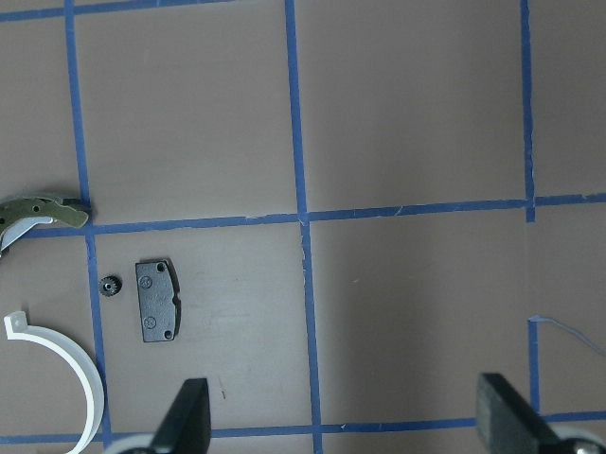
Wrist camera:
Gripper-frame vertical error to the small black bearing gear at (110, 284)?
3.9 cm down
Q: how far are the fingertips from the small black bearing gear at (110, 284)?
About 39.1 cm
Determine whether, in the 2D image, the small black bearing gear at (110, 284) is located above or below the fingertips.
Above
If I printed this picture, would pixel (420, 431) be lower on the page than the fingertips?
Yes
